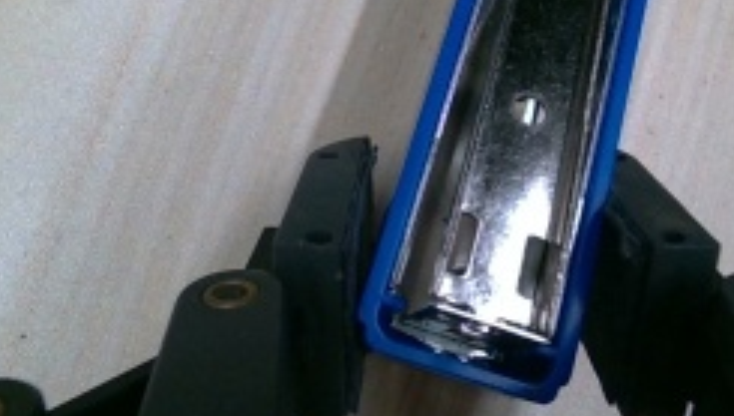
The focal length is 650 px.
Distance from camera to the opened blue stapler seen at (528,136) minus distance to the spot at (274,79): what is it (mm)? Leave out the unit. -38
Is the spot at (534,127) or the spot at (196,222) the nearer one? spot at (534,127)
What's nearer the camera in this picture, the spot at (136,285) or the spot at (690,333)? spot at (690,333)
